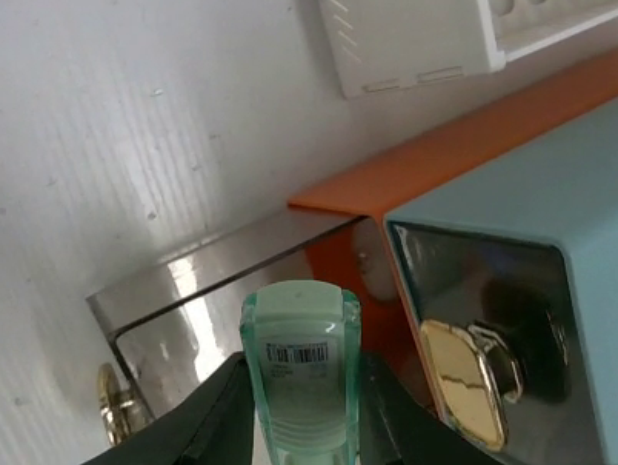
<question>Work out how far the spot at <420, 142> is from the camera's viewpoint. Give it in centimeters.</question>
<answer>26.5cm</answer>
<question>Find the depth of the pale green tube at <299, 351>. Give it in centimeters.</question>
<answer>13.0cm</answer>
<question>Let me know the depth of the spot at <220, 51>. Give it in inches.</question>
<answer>9.3in</answer>
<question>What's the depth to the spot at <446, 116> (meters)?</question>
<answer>0.287m</answer>
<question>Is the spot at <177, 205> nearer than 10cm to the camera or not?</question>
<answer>nope</answer>
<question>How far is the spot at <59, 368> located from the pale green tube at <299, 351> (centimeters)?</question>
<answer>12.9cm</answer>
